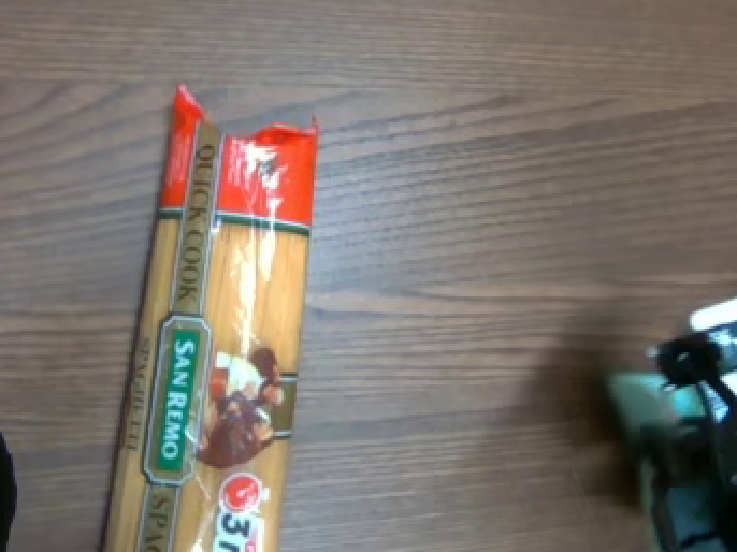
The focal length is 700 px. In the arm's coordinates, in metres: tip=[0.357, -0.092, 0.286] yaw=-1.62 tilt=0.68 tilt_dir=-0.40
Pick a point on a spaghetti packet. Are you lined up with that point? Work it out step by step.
Spaghetti packet: at (215, 415)
Going straight down, the gripper lands at: (222, 382)
Offset right in the image ≈ -0.002 m
Offset up in the image ≈ -0.015 m
Image right, in the arm's axes = (cos(yaw), sin(yaw)) = (cos(-1.62), sin(-1.62)) = (-0.049, -0.999)
Image up, in the arm's axes = (-sin(yaw), cos(yaw)) = (0.999, -0.049)
Move = offset right × image right + offset up × image up = -0.002 × (-0.049, -0.999) + (-0.015) × (0.999, -0.049) = (-0.015, 0.003) m
Goal = tip + move = (0.357, -0.092) + (-0.015, 0.003) = (0.342, -0.089) m
Length of the move = √((-0.015)² + 0.003²) = 0.015 m
Lined up (within 0.02 m)? 0.015 < 0.02, so yes
